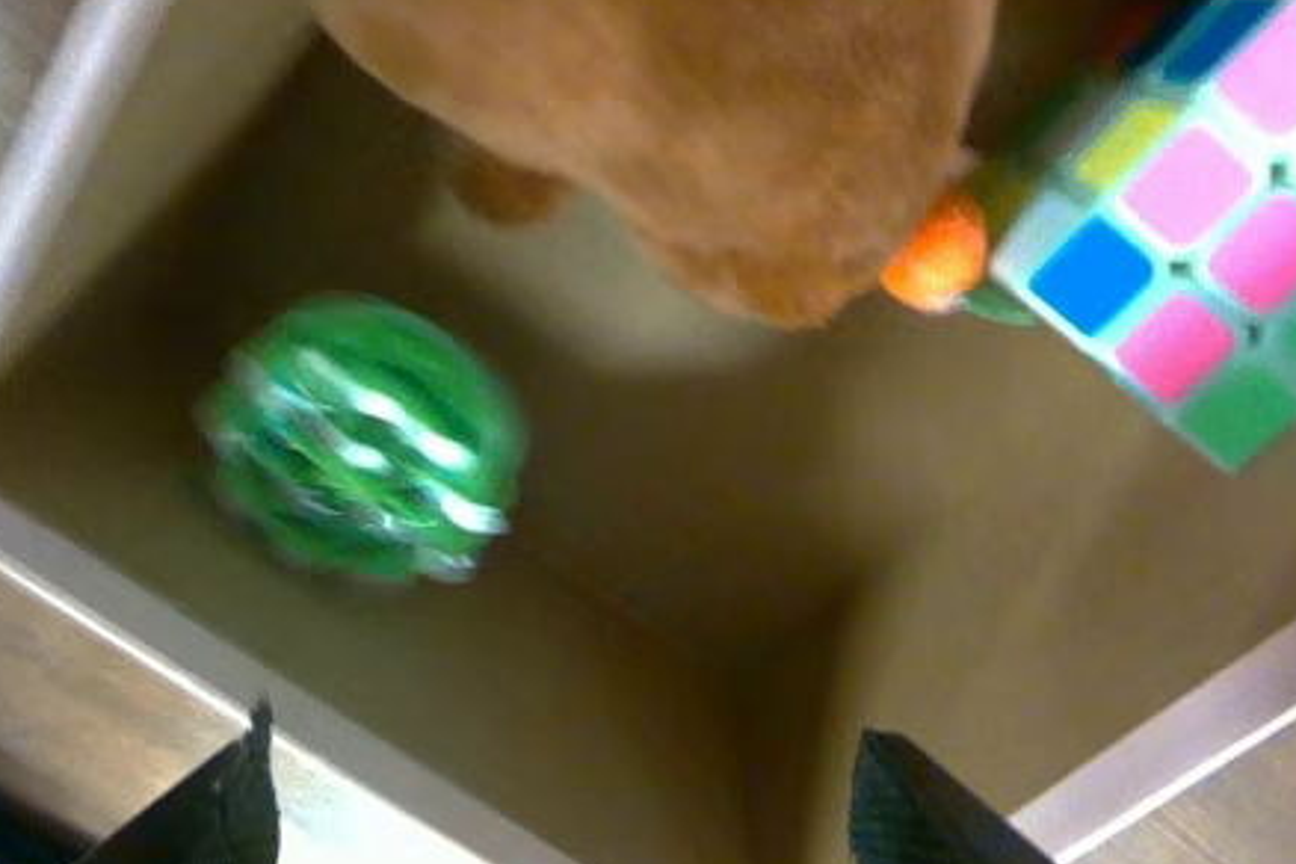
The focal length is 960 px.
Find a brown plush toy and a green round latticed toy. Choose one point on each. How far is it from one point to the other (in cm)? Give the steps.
Brown plush toy: at (708, 63), depth ≈ 13.1 cm
Green round latticed toy: at (365, 433), depth ≈ 19.1 cm
Difference in the image plane ≈ 7.6 cm
Depth difference = 19.1 − 13.1 = 6.0 cm
Straight-line distance = √(difference in the image plane² + depth difference²) = √(7.6² + 6.0²) = 9.7 cm
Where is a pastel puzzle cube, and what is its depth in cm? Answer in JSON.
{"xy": [1247, 235], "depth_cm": 15.0}
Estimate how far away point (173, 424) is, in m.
0.205
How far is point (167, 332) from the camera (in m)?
0.230
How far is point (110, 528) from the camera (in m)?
0.171
